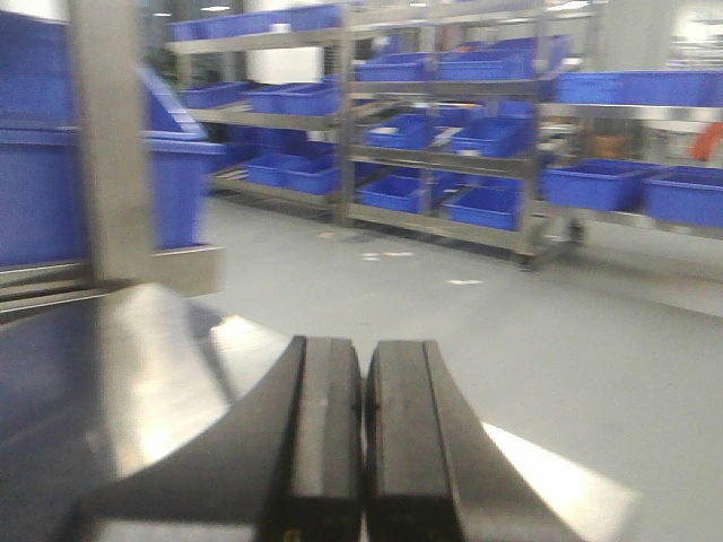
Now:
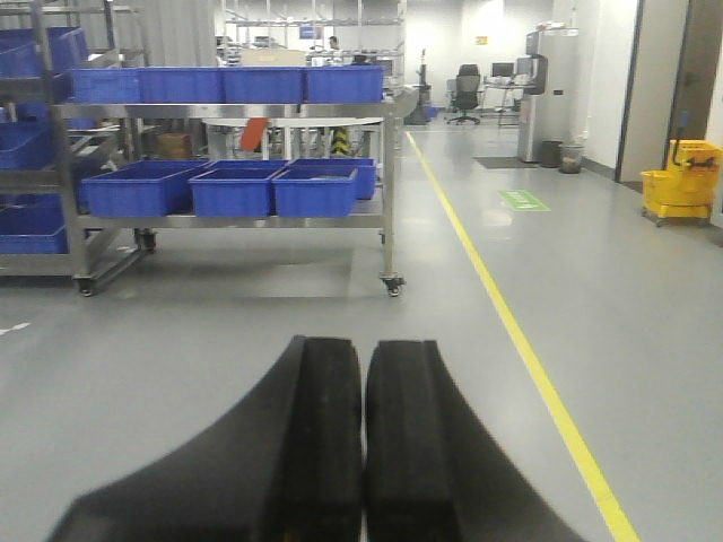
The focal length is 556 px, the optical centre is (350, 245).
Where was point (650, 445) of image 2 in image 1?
[657, 444]
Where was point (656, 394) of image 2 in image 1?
[664, 394]
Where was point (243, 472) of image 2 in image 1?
on the gripper
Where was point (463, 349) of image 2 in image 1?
[471, 348]
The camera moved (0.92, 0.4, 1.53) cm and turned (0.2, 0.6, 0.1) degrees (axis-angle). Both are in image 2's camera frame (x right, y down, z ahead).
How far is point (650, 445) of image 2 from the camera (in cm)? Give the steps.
Same point in image 1: (657, 444)
Lens distortion: small
Without the rotation = (657, 444) rotated by (-0.2, -0.6, -0.1) degrees = (650, 445)
Parallax in x = 650 - 650 = 0 px, too small to triangulate
Depth: about 151.8 cm
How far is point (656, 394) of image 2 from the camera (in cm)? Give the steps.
Same point in image 1: (664, 394)
Lens distortion: small
Without the rotation = (664, 394) rotated by (-0.2, -0.6, -0.1) degrees = (657, 395)
Parallax in x = 657 - 656 = 1 px, too small to triangulate
Depth: about 174.9 cm
